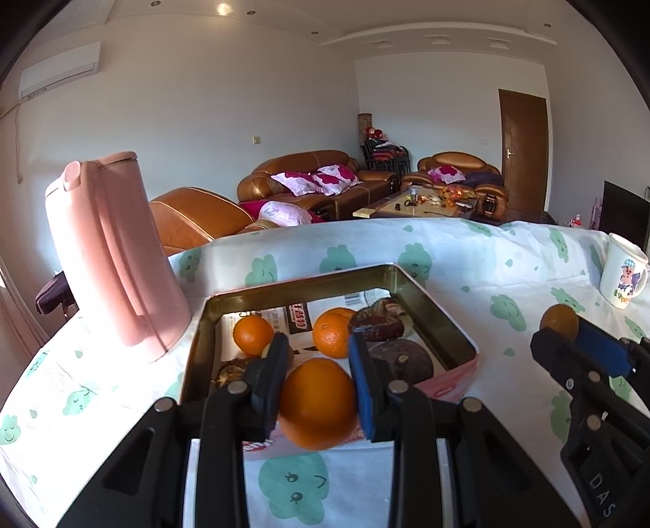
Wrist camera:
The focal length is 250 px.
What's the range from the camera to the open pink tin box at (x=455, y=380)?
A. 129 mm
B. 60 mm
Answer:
A. 129 mm
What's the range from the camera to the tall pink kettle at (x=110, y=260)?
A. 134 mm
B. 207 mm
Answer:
A. 134 mm
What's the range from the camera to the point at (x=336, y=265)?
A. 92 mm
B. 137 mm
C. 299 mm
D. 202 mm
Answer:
C. 299 mm
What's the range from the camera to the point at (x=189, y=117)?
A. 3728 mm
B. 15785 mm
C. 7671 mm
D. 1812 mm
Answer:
D. 1812 mm
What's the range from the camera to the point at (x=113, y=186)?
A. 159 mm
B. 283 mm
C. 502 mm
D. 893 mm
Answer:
A. 159 mm
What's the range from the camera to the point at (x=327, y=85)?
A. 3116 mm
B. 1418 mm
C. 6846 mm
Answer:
A. 3116 mm
